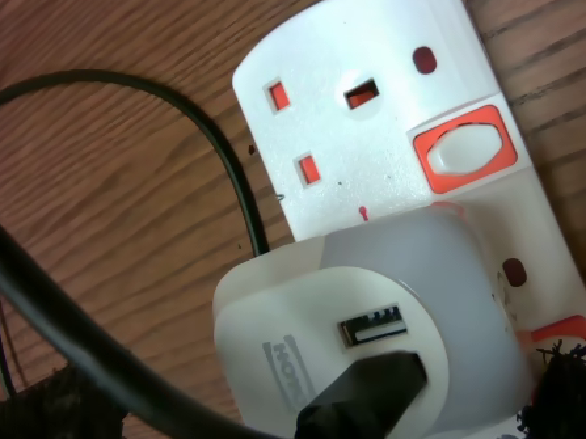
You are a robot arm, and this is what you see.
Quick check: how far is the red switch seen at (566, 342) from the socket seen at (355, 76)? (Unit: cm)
8.2 centimetres.
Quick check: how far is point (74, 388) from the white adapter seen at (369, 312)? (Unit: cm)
5.4 centimetres.
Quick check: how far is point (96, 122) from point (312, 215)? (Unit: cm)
12.7 centimetres.
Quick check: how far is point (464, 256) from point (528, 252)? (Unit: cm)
3.3 centimetres.
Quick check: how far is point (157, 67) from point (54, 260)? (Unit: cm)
11.7 centimetres.
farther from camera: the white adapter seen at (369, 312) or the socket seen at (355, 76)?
The socket.
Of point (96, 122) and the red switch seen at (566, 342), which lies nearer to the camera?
The red switch seen at (566, 342).
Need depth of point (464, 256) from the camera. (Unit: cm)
7.2 centimetres.
